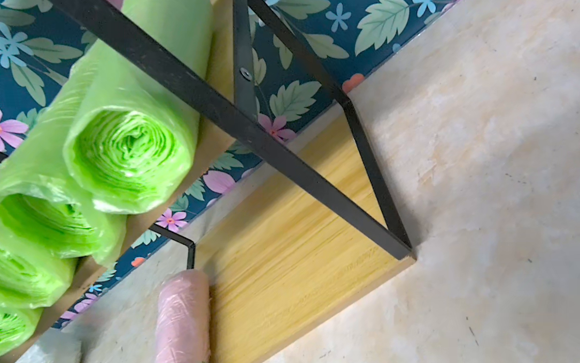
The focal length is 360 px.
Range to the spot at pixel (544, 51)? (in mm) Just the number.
264
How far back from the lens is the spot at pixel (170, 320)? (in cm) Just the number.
37.6
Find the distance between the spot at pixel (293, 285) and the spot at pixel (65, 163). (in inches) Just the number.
8.5
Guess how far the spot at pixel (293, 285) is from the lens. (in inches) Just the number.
13.2
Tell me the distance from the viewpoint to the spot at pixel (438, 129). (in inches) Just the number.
12.1
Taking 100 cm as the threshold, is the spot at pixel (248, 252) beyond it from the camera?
No.
